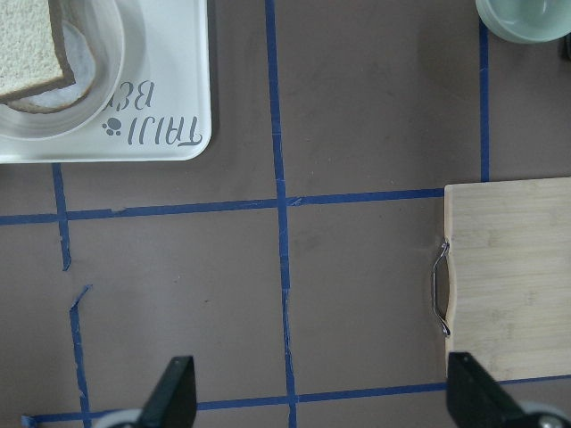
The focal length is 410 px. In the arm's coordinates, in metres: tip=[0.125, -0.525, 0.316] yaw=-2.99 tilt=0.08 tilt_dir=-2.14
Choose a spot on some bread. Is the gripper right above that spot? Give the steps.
Bread: pixel (34, 66)
Spot straight below the gripper: (284, 249)
Gap right in the image ≈ -0.234 m
Gap up in the image ≈ 0.190 m
Image right, in the arm's axes = (cos(yaw), sin(yaw)) = (cos(-2.99), sin(-2.99)) = (-0.989, -0.151)
Image up, in the arm's axes = (-sin(yaw), cos(yaw)) = (0.151, -0.989)
Move = gap right × image right + gap up × image up = -0.234 × (-0.989, -0.151) + 0.190 × (0.151, -0.989) = (0.260, -0.153) m
New position = tip + move = (0.125, -0.525) + (0.260, -0.153) = (0.385, -0.678) m
Distance to move = √(0.260² + (-0.153)²) = 0.302 m
Lined up (within 0.02 m)? 0.302 ≥ 0.02, so no
